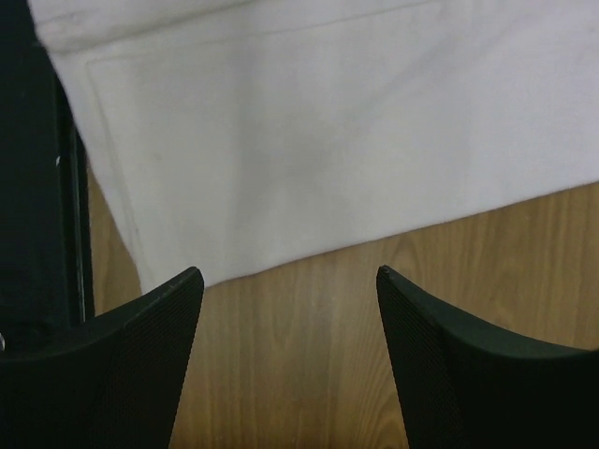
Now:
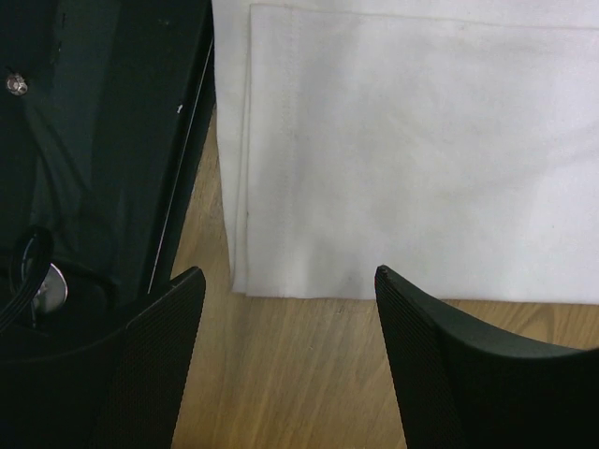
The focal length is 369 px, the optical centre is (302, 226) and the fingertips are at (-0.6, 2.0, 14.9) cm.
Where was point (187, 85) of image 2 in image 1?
[58, 140]
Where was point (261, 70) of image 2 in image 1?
[112, 112]
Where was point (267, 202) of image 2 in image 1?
[149, 216]
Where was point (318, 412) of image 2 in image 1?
[254, 377]
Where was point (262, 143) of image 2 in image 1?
[132, 170]
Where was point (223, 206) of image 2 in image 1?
[118, 228]
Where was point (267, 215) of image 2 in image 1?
[152, 227]
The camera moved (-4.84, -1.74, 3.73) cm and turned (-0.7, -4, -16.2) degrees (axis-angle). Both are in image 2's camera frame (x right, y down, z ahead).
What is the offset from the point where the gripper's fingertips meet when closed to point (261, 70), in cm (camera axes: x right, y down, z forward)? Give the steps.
In image 1: (112, 112)
Lens distortion: small
Corrected for the turn = (112, 112) rotated by (0.7, 4, 16.2) degrees = (181, 67)
Parallax in x = 181 - 261 = -80 px
Pixels from centre = 181 - 302 = -121 px
Depth = (focal length * move right - pixels from centre * move ahead) / parallax = (369 * (-4.84) - (-121) * 3.73) / (-80) = (-1785.96 - (-451.33)) / (-80) = -1334.63 / (-80) = 16.7 cm
Right of the camera = (x - centre x) * depth / focal length = (261 - 302) * 16.7 / 369 = -1.9 cm
Down from the camera = (y - centre y) * depth / focal length = (70 - 226) * 16.7 / 369 = -7.1 cm
Offset = (right, down, depth) - fingertips = (-1.9, -7.1, 16.7) - (-0.6, 2.0, 14.9) = (-1.3, -9.1, 1.8) cm
Between the fingers? no
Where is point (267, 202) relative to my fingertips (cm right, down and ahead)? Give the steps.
In image 1: (149, 216)
Lens distortion: small
Corrected for the turn = (149, 216) rotated by (0.7, 4, 16.2) degrees = (187, 174)
Parallax in x = 187 - 267 = -80 px
Pixels from centre = 187 - 302 = -115 px
Depth = (focal length * move right - pixels from centre * move ahead) / parallax = (369 * (-4.84) - (-115) * 3.73) / (-80) = (-1785.96 - (-428.95)) / (-80) = -1357.01 / (-80) = 17.0 cm
Right of the camera = (x - centre x) * depth / focal length = (267 - 302) * 17.0 / 369 = -1.6 cm
Down from the camera = (y - centre y) * depth / focal length = (202 - 226) * 17.0 / 369 = -1.1 cm
Offset = (right, down, depth) - fingertips = (-1.6, -1.1, 17.0) - (-0.6, 2.0, 14.9) = (-1.0, -3.1, 2.1) cm
Between the fingers? no
